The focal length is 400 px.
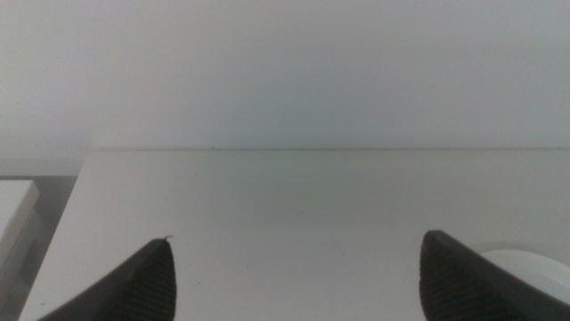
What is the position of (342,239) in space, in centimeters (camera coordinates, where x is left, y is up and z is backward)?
(-6.4, -9.2, -48.5)

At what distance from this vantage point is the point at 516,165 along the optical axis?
0.59 metres

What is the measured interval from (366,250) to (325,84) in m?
0.22

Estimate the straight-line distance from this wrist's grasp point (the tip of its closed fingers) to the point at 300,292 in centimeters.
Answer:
33.3

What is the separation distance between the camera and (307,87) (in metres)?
0.53

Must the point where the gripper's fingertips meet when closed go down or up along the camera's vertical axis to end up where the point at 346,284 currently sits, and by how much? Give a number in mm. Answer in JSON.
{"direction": "down", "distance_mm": 105}

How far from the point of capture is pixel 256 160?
583 millimetres

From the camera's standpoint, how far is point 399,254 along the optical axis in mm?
472

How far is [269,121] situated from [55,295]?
32.7 centimetres

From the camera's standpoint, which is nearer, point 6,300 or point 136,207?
point 6,300

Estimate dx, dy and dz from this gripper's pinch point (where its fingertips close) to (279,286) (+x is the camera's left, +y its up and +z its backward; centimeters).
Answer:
(1.5, -10.6, -31.9)

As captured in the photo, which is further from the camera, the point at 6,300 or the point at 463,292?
the point at 6,300

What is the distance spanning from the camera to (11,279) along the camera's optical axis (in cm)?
44.2

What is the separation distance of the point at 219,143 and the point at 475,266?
52.3 cm

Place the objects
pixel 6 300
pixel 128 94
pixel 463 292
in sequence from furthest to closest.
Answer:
pixel 128 94, pixel 6 300, pixel 463 292

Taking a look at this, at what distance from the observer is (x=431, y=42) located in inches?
19.63

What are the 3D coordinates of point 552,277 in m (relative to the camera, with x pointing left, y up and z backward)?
(-0.293, -0.128, -0.450)

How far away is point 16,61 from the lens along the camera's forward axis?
19.18 inches

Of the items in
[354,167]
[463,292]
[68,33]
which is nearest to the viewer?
[463,292]

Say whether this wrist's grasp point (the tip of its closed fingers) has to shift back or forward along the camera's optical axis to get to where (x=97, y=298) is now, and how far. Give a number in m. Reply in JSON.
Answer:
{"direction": "back", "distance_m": 0.035}

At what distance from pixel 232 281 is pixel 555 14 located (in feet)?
1.61

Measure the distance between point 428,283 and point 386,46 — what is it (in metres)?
0.43

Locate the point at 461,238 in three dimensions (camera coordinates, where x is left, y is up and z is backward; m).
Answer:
(-0.210, -0.093, -0.493)

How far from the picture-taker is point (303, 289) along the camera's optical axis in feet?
1.43

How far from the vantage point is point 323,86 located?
0.54 meters

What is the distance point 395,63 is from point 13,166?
569 mm

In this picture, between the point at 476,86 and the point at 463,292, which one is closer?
the point at 463,292
